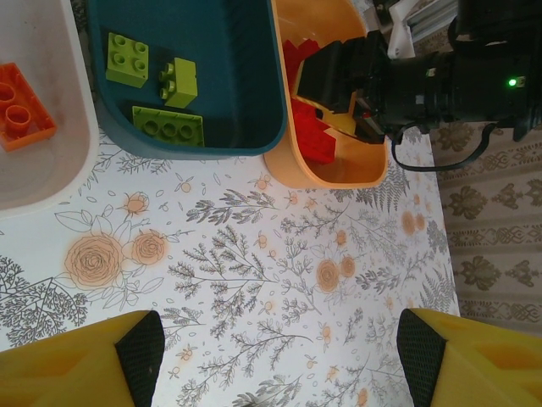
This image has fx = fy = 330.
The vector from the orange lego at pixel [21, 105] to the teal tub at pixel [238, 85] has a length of 19.8 cm.
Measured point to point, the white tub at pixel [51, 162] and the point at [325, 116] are 26.2 cm apart.
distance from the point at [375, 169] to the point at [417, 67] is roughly 16.2 cm
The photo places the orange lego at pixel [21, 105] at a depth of 21.9 cm.
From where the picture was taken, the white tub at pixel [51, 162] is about 23.9 cm away.
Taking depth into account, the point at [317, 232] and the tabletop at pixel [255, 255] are 9.8 cm apart.
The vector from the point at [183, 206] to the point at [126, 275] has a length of 7.7 cm.
